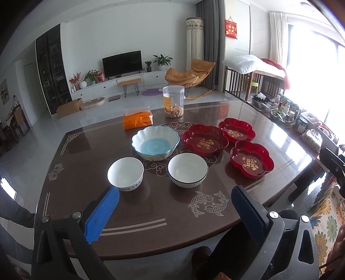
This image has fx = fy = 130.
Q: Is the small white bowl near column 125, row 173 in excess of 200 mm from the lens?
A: Yes
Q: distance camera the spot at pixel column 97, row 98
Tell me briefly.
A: 2451 mm, roughly.
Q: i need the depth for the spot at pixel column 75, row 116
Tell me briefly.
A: 2101 mm.
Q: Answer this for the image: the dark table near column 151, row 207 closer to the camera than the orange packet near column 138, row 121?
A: Yes
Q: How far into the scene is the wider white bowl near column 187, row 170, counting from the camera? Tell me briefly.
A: About 396 mm from the camera.
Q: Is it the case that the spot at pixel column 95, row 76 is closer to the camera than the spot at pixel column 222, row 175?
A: No
